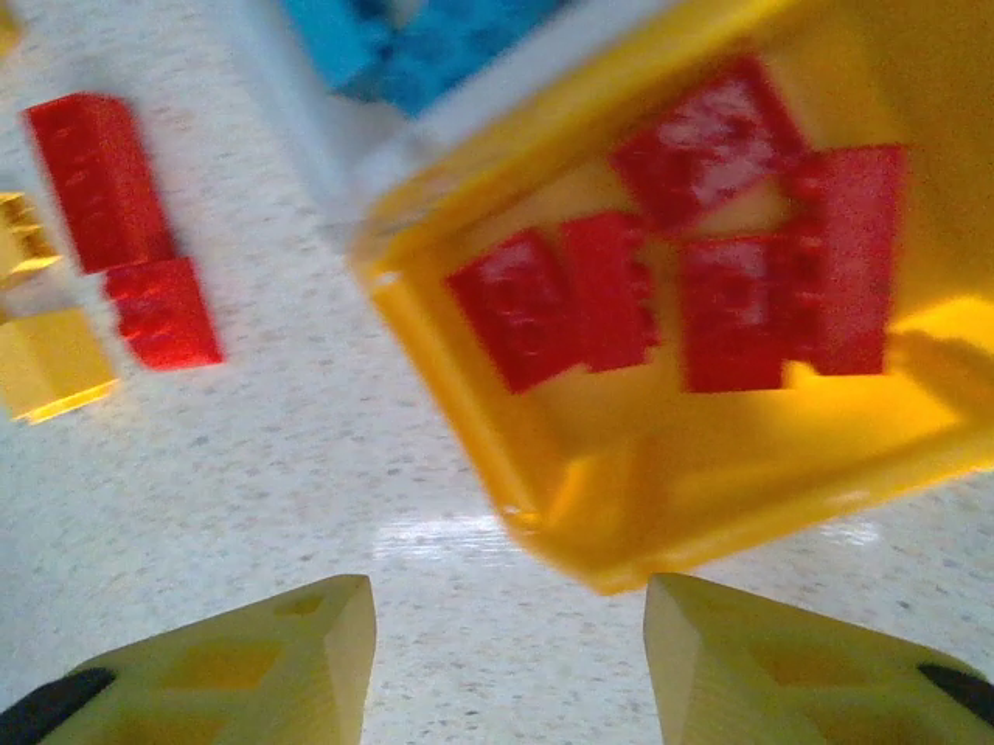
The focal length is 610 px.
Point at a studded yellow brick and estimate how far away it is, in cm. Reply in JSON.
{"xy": [56, 371], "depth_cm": 26.0}
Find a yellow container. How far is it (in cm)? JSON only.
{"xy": [626, 477], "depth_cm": 20.4}
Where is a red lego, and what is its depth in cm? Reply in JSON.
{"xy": [87, 138], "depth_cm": 22.5}
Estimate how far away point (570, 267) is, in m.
0.185
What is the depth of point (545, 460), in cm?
22.7
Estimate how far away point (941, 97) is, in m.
0.152
